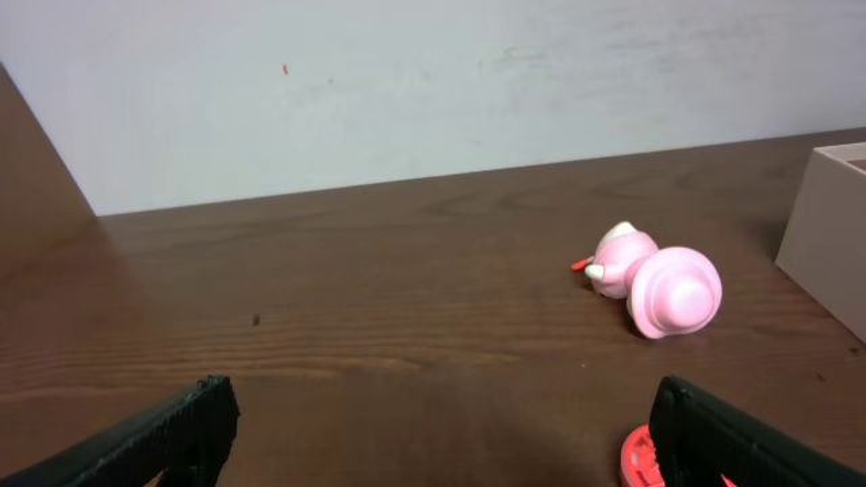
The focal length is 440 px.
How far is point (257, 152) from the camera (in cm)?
60.9
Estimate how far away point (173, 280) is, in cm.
48.1
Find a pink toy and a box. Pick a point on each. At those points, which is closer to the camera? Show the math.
Pink toy: at (669, 283), depth ≈ 29.3 cm
Box: at (822, 252), depth ≈ 32.5 cm
Comparison: 29.3 < 32.5
Answer: pink toy
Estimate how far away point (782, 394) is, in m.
0.268
